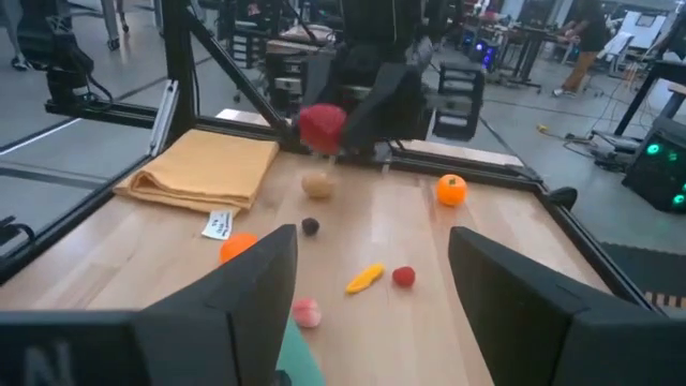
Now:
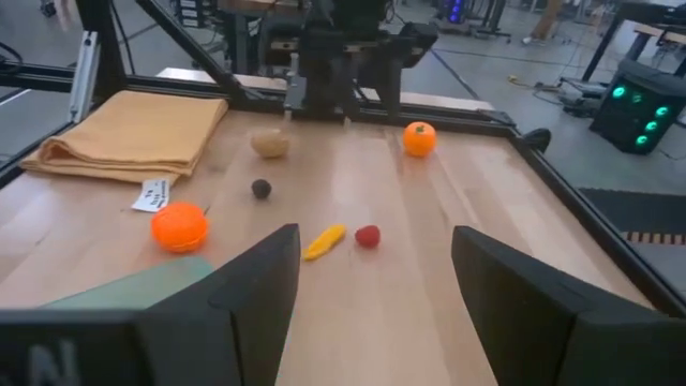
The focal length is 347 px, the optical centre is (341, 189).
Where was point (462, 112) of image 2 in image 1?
[491, 165]
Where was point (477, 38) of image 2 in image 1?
[507, 87]
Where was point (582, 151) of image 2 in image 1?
[614, 206]
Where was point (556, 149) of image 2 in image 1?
[586, 203]
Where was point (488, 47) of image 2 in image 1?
[518, 97]
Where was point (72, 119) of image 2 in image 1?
[150, 152]
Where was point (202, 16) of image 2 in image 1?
[250, 59]
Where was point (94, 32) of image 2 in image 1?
[176, 81]
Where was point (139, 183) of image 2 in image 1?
[207, 213]
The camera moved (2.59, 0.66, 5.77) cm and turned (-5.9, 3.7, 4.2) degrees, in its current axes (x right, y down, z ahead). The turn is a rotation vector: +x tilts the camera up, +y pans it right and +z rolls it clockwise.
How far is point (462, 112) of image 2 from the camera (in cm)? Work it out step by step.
In image 1: (491, 165)
Lens distortion: small
Corrected for the turn = (491, 165) rotated by (5.9, -3.7, -4.2) degrees = (464, 120)
Parallax in y = 120 - 112 = 8 px, too small to triangulate
Depth ≈ 68.9 cm
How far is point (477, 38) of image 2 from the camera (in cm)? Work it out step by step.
In image 1: (507, 87)
Lens distortion: small
Corrected for the turn = (507, 87) rotated by (5.9, -3.7, -4.2) degrees = (477, 39)
Parallax in y = 39 - 38 = 1 px, too small to triangulate
Depth ≈ 535.4 cm
